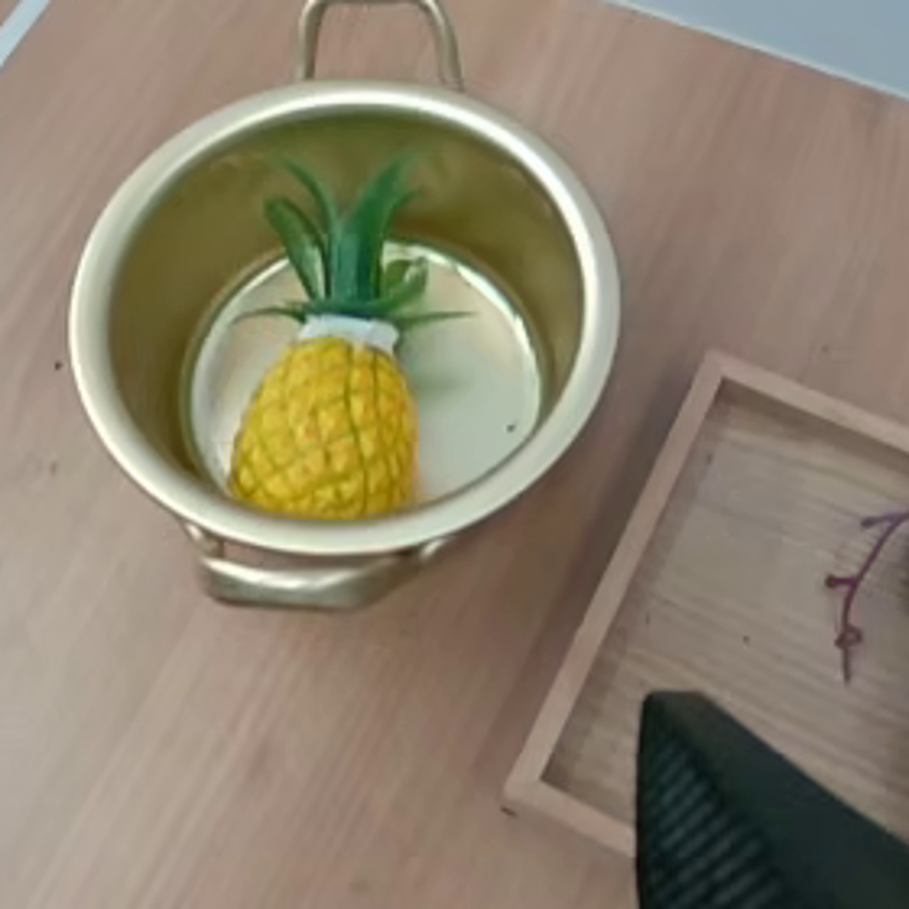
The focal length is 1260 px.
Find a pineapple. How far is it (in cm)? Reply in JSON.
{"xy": [329, 436], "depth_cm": 37.2}
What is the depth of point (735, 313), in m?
0.451
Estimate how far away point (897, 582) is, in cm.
39.6
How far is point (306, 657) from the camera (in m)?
0.405
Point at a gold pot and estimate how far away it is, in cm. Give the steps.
Location: (183, 258)
Edge pixels: (127, 472), (544, 146)
Apparent size = √((544 - 127)² + (472 - 146)²) = 529 px
Physical size ≈ 16.3 cm
Distance from the camera = focal length × physical size / apparent size = 1260 × 16.3 / 529 = 38.8 cm
